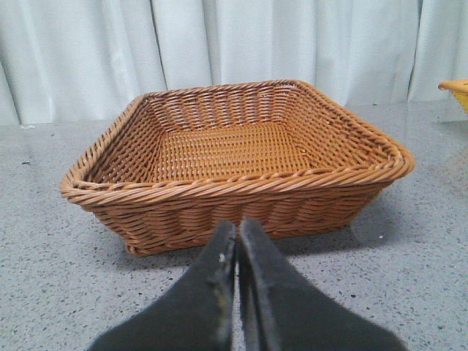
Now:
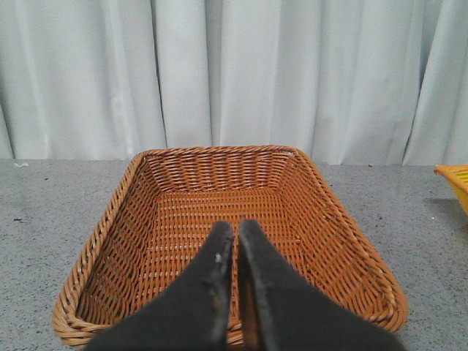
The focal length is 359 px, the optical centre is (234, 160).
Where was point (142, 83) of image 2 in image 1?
[140, 34]
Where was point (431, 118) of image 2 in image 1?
[433, 49]
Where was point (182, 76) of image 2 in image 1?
[178, 23]
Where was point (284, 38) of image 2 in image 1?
out of view
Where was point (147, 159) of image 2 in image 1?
[148, 100]
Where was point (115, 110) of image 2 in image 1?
[115, 66]
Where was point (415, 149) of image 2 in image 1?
[420, 83]
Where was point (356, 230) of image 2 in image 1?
[360, 120]
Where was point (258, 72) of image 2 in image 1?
[254, 14]
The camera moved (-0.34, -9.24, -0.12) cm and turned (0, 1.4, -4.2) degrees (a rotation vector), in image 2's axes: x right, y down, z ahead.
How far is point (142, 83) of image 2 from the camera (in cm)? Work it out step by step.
In image 1: (140, 34)
Lens distortion: small
Corrected for the turn = (140, 34) rotated by (0, -1.4, 4.2) degrees = (140, 26)
Parallax in y = 26 − 83 = -57 px
Pixels from centre = 26 − 160 = -134 px
Depth = (focal length × move down − pixels from centre × move ahead) / parallax = (359 × (-9.24) − (-134) × (-0.12)) / (-57) = (-3317.16 − 16.08) / (-57) = -3333.24 / (-57) = 58.5 cm
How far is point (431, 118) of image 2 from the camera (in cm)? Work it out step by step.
In image 1: (433, 49)
Lens distortion: small
Corrected for the turn = (433, 49) rotated by (0, -1.4, 4.2) degrees = (429, 65)
Parallax in y = 65 − 118 = -53 px
Pixels from centre = 65 − 160 = -95 px
Depth = (focal length × move down − pixels from centre × move ahead) / parallax = (359 × (-9.24) − (-95) × (-0.12)) / (-53) = (-3317.16 − 11.4) / (-53) = -3328.56 / (-53) = 62.8 cm
